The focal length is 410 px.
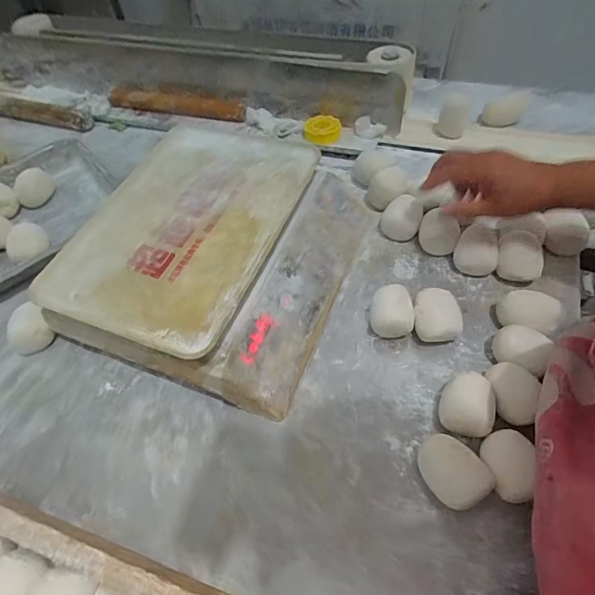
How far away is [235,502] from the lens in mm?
405

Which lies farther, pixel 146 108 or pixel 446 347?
pixel 146 108

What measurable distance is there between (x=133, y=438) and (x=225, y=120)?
1.916 ft

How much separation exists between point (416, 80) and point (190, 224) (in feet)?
1.742

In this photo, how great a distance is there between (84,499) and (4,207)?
19.58 inches

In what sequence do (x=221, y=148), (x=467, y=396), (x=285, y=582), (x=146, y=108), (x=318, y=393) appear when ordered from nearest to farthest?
(x=285, y=582), (x=467, y=396), (x=318, y=393), (x=221, y=148), (x=146, y=108)

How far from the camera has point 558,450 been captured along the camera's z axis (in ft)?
0.910

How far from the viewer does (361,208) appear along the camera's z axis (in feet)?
1.962

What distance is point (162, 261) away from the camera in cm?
46.5

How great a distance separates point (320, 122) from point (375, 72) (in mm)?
118

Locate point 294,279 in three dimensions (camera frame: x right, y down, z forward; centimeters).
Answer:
(-0.3, -2.1, 48.6)

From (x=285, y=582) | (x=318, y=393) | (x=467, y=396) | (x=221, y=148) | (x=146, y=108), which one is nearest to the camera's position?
(x=285, y=582)

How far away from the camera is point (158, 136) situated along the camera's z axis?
763 millimetres

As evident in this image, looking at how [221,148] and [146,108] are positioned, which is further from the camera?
[146,108]

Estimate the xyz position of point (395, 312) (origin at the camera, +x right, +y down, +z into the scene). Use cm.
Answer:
(11.0, 1.7, 45.6)

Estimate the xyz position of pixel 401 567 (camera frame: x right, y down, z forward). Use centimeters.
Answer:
(9.4, 24.4, 36.7)

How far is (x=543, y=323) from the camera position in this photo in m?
0.456

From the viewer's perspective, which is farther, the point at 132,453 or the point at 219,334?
the point at 132,453

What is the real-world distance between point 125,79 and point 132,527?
0.847 metres

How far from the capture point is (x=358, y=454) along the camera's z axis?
1.383 ft

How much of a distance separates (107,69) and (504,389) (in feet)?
3.064

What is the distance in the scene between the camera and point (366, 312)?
0.516 m

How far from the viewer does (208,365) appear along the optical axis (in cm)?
41.4
